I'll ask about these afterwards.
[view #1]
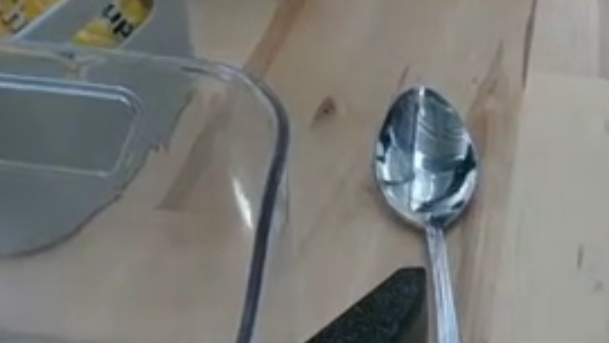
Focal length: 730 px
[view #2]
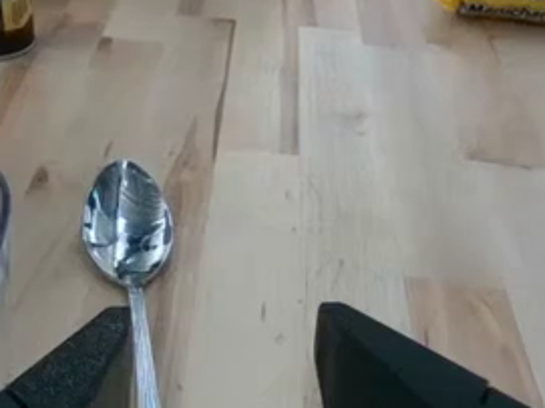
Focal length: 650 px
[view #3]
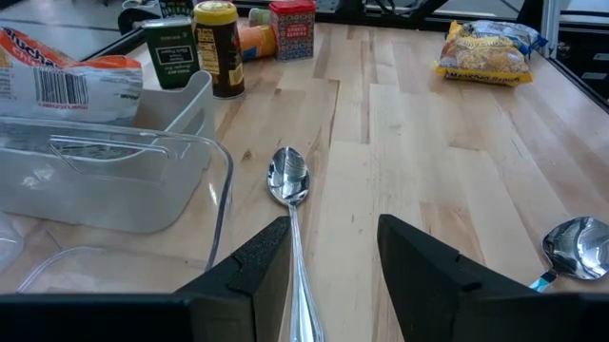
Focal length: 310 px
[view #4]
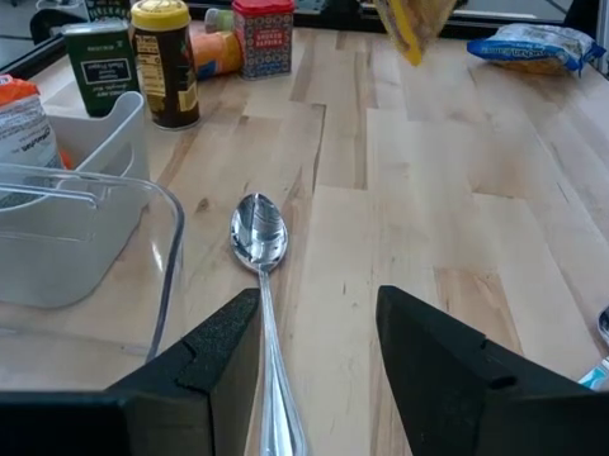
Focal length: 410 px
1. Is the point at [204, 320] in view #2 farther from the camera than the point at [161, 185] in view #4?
No.
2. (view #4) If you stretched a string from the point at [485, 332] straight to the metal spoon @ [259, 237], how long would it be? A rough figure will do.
Roughly 15 cm.
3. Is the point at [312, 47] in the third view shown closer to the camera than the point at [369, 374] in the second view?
No.
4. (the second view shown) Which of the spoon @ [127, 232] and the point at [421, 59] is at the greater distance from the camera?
The point at [421, 59].
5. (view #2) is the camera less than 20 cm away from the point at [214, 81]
No.
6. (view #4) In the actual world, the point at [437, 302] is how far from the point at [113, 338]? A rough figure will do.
Roughly 19 cm.
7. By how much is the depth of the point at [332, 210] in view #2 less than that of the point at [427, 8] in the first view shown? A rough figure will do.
6 cm.
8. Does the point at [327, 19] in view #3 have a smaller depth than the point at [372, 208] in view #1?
No.
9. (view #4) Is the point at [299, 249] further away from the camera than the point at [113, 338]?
Yes.
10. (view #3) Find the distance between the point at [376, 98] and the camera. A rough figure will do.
Roughly 42 cm.
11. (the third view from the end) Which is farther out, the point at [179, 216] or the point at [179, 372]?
The point at [179, 216].
